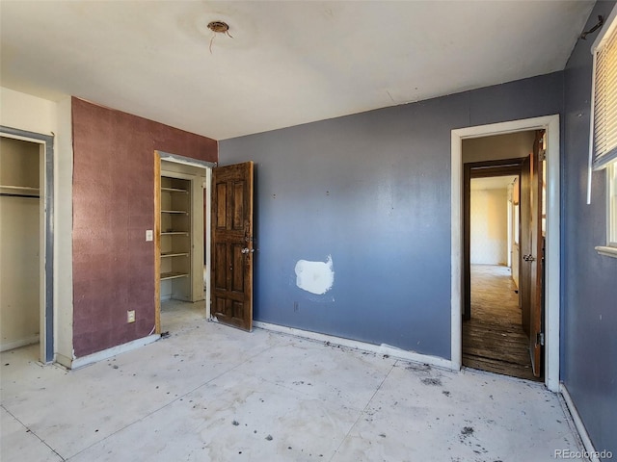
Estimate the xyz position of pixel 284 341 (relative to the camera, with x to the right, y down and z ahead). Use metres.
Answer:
(-0.27, 1.24, 3.47)

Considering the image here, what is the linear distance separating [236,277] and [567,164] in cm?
340

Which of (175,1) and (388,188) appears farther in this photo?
(388,188)

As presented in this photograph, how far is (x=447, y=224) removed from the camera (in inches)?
109

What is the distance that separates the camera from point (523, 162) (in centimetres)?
392

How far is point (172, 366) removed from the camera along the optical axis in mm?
2832

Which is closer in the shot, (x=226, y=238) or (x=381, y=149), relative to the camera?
(x=381, y=149)

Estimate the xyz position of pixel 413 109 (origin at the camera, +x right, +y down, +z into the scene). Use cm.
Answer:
(99, -115, 293)

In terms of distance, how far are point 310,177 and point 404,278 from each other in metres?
1.50

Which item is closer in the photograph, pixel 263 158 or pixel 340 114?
pixel 340 114

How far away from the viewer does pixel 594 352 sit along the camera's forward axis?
1680mm

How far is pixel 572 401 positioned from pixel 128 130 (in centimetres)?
440

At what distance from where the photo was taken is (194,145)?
3.94 meters

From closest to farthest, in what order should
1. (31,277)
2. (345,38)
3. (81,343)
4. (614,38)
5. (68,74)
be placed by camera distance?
(614,38), (345,38), (68,74), (81,343), (31,277)

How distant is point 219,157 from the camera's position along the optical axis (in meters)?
4.28

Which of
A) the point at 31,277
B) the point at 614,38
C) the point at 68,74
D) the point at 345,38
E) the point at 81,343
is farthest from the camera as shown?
the point at 31,277

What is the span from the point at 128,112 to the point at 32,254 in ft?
6.24

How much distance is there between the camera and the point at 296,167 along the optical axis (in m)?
3.64

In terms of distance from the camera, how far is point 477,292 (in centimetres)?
599

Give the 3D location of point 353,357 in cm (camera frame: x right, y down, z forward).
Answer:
(44, 124, 304)

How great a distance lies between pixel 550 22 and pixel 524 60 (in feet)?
1.39

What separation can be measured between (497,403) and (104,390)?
9.71ft

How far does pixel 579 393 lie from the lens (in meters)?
1.92
